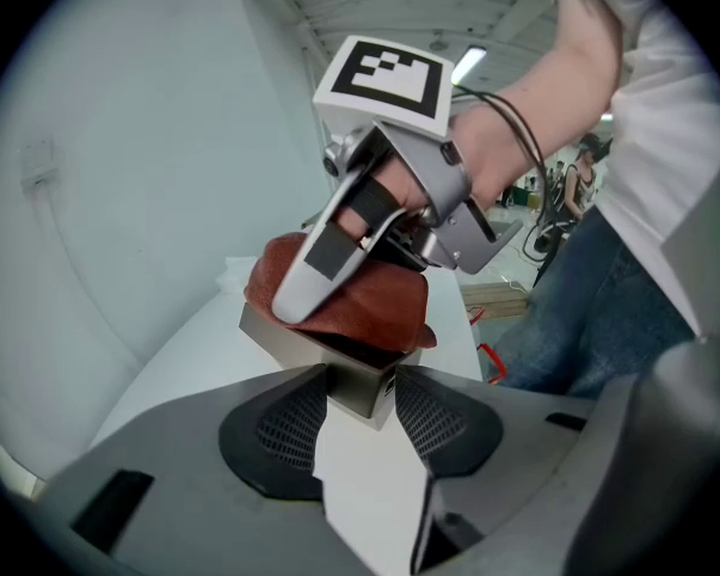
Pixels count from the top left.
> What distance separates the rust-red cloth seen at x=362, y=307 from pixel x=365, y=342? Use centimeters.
Close to 2.6 cm.
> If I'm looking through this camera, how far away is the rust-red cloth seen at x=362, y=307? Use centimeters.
Depth: 13.0 cm.
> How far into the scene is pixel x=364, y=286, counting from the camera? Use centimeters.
I'd estimate 13.0 cm.
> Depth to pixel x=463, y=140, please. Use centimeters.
Its depth is about 9.3 cm.
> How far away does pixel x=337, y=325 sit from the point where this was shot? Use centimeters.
Close to 12.8 cm.
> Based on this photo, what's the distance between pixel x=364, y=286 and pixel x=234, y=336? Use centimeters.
Estimated: 29.4 cm.
